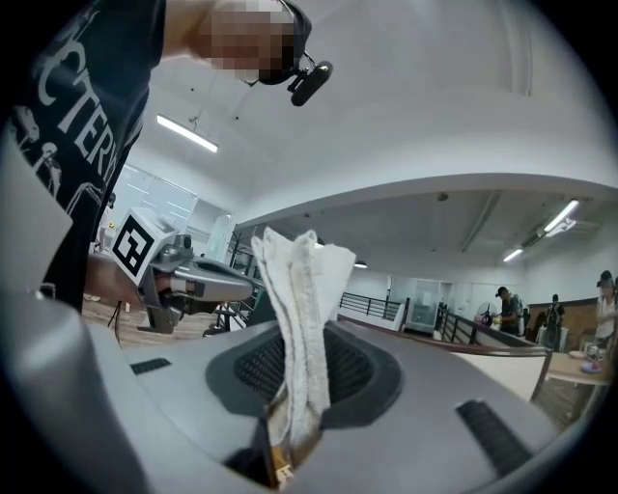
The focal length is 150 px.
Input: Does the camera see the cloth at (301, 290) at a greater distance than point (220, 177)?
(A) Yes
(B) No
Output: (B)
Input: Please estimate how far the cloth at (301, 290) lies from point (229, 228).
(A) 1.77 m
(B) 0.45 m
(C) 0.89 m
(D) 3.51 m
Output: (D)
Input: I need to know which is nearer the camera, point (294, 112) or point (229, 228).
(A) point (294, 112)
(B) point (229, 228)
Output: (A)
Input: Does point (198, 168) appear deeper in the image than point (334, 205)?
(A) Yes
(B) No
Output: (A)
Input: Need to know if point (294, 178) is further from the camera than point (398, 145).
(A) Yes
(B) No
Output: (A)
